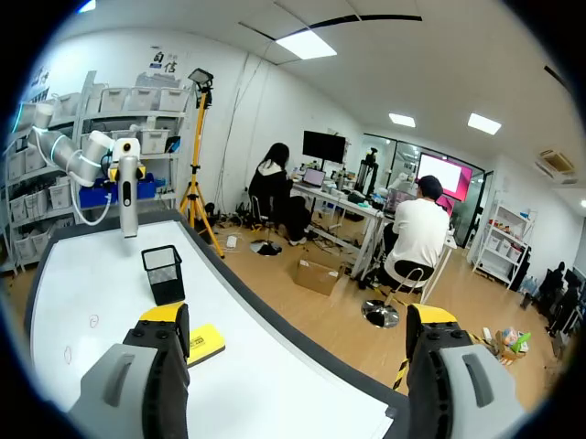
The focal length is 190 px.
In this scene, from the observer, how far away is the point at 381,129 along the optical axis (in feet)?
16.06

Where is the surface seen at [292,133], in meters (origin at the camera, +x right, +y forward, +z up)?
(-0.098, 3.327, 1.693)

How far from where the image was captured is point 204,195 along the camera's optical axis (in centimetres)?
246.2

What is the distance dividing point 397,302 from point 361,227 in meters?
2.24

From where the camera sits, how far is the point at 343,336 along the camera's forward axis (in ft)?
3.93

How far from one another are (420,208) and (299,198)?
4.380ft

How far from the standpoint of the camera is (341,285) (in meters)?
1.80

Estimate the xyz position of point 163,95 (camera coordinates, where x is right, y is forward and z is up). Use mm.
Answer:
(-1246, 1162, 1191)

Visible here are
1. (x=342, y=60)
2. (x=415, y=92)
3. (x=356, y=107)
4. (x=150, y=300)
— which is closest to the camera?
(x=150, y=300)

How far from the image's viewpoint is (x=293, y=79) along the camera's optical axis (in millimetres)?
2838

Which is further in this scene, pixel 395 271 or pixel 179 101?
pixel 179 101

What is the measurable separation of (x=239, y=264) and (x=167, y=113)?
5.479 feet

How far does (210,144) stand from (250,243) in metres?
1.46

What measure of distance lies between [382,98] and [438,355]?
4.29 m

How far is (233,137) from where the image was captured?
8.181ft

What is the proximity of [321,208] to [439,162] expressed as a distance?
104.27 inches

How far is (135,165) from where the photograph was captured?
300mm

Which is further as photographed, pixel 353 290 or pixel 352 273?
pixel 352 273

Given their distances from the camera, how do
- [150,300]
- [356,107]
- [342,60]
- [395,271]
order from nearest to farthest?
[150,300] → [395,271] → [342,60] → [356,107]

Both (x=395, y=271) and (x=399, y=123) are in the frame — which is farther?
(x=399, y=123)

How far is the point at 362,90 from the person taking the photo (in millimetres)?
2952

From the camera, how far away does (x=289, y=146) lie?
3.39 meters

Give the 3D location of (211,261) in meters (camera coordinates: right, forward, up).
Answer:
(-0.238, 0.493, -0.104)
